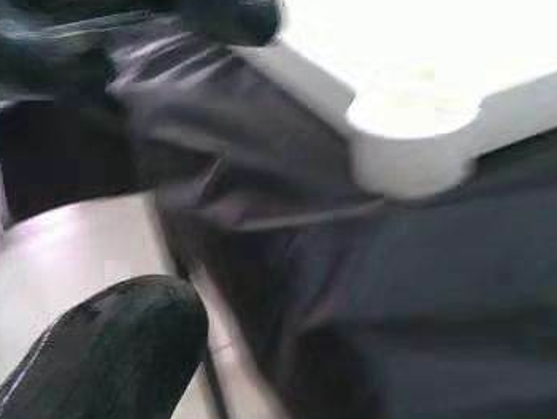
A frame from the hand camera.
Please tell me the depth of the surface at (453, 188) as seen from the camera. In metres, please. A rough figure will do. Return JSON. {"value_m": 0.25}
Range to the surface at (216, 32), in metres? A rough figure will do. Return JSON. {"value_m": 0.24}
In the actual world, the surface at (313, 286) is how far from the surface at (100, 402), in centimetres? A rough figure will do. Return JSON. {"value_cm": 16}
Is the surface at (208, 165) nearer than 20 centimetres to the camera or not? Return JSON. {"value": false}
